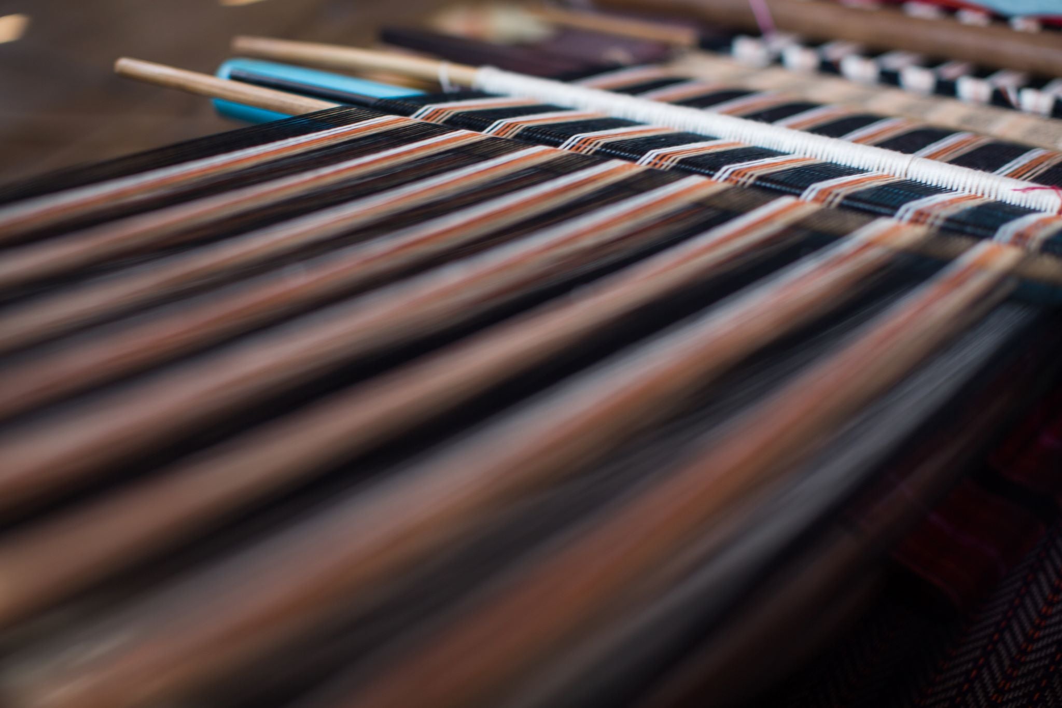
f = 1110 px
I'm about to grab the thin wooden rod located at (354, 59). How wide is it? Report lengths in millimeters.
10
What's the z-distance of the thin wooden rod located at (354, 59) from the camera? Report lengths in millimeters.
586
